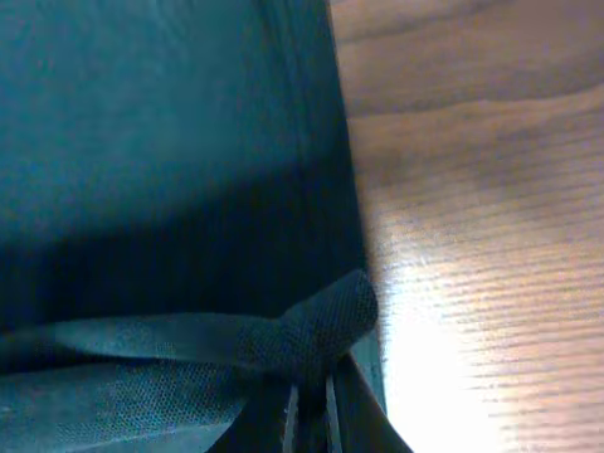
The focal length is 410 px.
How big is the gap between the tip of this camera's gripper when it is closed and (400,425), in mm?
91

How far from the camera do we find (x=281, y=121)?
153 mm

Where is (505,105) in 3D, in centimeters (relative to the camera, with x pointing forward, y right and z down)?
(14.5, 7.4, -4.4)

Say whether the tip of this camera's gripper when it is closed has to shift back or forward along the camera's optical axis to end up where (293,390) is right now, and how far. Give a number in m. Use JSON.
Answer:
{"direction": "back", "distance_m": 0.021}

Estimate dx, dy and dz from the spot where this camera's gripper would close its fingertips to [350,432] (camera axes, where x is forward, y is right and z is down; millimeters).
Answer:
(-37, 4, -5)

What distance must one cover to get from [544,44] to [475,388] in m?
0.130

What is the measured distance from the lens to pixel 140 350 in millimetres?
153

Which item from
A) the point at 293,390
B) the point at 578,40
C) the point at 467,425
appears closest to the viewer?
the point at 293,390

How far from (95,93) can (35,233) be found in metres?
0.064

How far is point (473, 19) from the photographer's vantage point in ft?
0.471

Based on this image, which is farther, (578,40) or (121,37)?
(121,37)

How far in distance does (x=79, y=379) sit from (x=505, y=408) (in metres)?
0.165

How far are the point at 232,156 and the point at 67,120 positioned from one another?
0.071 metres

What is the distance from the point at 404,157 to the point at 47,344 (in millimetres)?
159

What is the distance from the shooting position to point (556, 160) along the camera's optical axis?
5.66 inches

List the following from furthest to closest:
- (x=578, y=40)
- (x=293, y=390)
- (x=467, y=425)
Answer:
(x=467, y=425) > (x=578, y=40) > (x=293, y=390)

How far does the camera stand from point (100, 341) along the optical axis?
6.27 inches

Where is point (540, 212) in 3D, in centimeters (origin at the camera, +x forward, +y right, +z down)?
(14.6, 8.7, -0.5)

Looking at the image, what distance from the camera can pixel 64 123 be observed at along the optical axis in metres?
0.168

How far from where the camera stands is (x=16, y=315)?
178mm

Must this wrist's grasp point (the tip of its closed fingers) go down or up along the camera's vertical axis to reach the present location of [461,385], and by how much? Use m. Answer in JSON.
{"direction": "down", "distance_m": 0.028}

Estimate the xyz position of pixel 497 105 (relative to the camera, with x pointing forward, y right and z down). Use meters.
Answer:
(0.145, 0.071, -0.044)

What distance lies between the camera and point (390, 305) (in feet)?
0.522

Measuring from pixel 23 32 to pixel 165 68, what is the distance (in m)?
0.064

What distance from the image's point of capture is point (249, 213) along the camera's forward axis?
0.158 m
